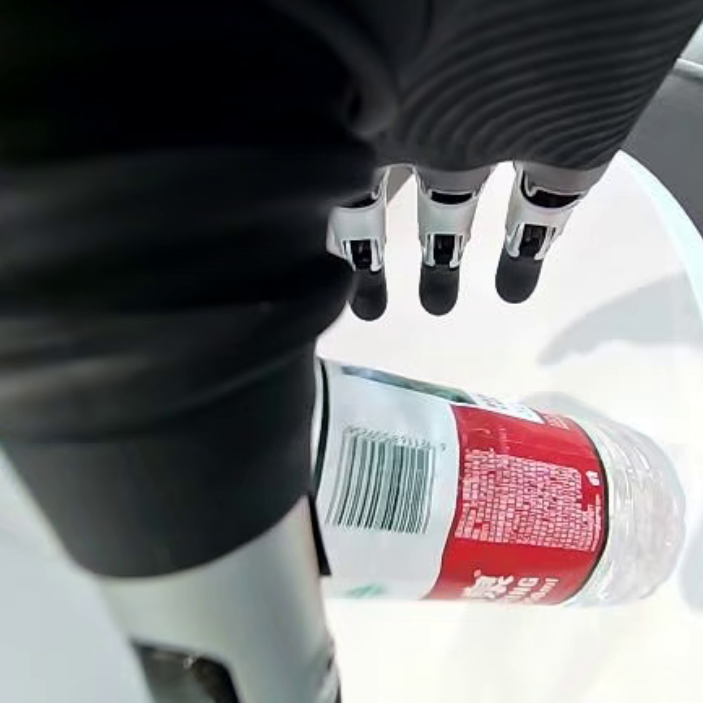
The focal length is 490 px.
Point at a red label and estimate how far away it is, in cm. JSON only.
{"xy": [530, 525], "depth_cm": 14.5}
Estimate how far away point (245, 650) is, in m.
0.074
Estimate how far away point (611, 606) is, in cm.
17.1
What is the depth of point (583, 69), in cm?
6.5
